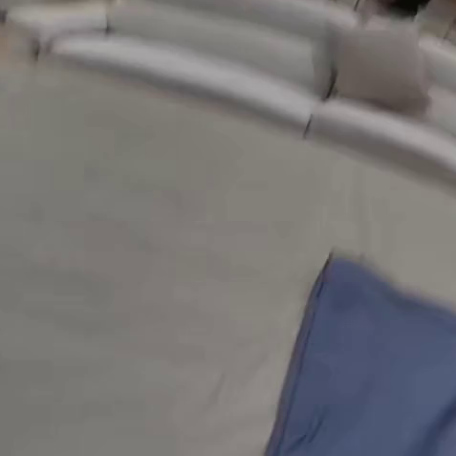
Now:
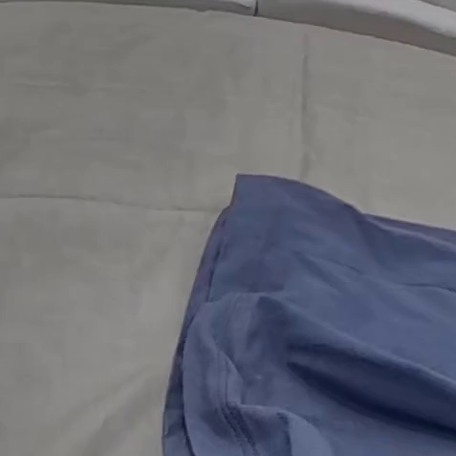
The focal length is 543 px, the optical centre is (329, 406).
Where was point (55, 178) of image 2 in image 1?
[230, 229]
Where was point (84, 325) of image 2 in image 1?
[265, 304]
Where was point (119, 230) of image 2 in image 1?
[274, 266]
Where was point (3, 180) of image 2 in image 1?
[198, 221]
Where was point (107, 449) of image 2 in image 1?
[284, 354]
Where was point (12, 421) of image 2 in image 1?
[236, 333]
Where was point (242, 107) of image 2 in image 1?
[329, 212]
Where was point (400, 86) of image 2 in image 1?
[425, 214]
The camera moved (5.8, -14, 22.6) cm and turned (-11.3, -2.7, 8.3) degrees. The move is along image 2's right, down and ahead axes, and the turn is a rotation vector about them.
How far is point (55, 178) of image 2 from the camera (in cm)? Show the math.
In image 1: (230, 229)
Lens distortion: too large to triangulate
Depth by eye ≈ 29.9 cm
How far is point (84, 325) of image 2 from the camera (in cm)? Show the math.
In image 1: (265, 304)
Lens distortion: too large to triangulate
Depth by eye ≈ 23.1 cm
